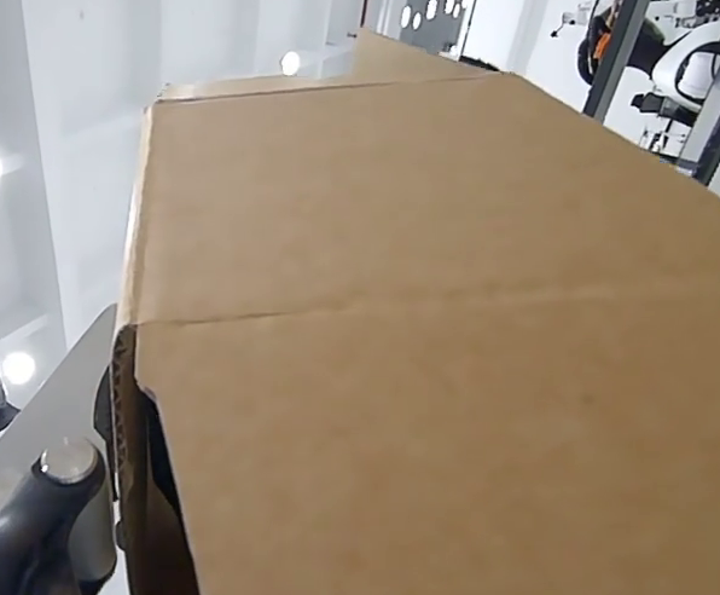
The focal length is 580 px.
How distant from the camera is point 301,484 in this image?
2.58 inches

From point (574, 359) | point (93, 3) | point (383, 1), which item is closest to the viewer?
point (574, 359)

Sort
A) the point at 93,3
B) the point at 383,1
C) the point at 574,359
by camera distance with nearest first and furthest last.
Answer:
the point at 574,359 → the point at 93,3 → the point at 383,1

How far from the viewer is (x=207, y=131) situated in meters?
0.12

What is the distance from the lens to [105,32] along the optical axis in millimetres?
4061

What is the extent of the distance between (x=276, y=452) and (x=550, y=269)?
5.1cm

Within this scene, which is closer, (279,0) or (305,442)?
(305,442)

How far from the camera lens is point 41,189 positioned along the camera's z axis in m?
3.78

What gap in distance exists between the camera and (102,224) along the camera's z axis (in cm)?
428.0

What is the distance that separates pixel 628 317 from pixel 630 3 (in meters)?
1.41

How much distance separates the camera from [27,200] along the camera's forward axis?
384.1 centimetres

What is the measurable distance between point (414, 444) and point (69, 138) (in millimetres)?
4576

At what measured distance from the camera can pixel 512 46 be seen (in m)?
6.40

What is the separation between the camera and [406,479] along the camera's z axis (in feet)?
0.22

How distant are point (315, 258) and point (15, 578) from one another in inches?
2.44

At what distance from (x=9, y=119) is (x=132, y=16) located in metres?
1.28

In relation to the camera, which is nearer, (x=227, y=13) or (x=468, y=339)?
(x=468, y=339)

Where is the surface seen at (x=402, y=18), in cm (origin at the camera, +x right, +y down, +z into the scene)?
(41.7, -300.6, 668.5)

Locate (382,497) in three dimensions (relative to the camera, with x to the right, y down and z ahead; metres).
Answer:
(0.002, 0.022, 0.066)

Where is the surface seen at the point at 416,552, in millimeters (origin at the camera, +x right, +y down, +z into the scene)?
(5, 27, 63)

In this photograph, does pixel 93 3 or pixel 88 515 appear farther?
pixel 93 3

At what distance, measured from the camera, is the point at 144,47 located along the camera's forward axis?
436.7 cm

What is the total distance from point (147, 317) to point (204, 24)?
536.4 cm
